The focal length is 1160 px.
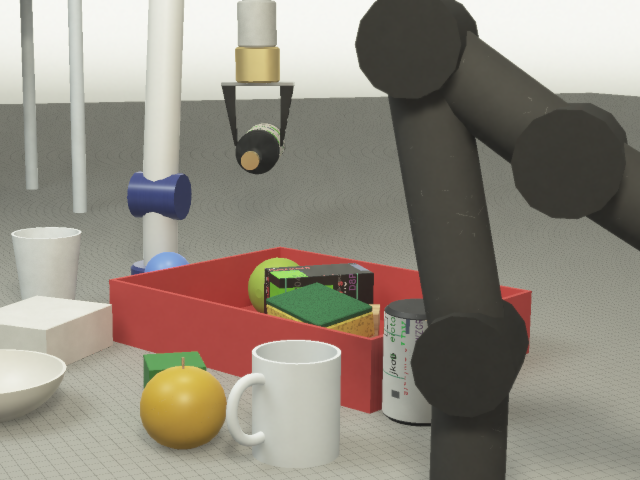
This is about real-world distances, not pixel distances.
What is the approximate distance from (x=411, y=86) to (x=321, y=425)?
36.1 centimetres

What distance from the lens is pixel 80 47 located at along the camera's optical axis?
230.5 centimetres

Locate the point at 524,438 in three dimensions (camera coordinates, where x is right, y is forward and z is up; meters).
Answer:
(0.190, 1.081, -0.184)

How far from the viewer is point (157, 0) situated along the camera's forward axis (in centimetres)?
162.6

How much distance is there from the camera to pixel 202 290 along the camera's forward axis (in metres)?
1.50

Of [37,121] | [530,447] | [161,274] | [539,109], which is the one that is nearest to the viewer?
[539,109]

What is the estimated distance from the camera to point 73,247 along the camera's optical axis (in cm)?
147.8

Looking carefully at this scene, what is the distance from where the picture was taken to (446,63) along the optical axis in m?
0.75

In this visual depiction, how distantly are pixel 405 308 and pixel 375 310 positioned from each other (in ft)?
0.78

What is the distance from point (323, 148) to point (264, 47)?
168.5 centimetres

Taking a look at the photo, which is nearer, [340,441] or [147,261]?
[340,441]

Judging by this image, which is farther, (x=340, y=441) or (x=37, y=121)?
(x=37, y=121)

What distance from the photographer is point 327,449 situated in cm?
101.0

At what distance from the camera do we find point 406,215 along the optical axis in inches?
93.50

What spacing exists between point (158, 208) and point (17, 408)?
0.60 meters

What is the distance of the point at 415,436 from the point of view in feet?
3.55

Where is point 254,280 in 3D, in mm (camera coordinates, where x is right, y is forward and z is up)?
(-83, 1474, -51)
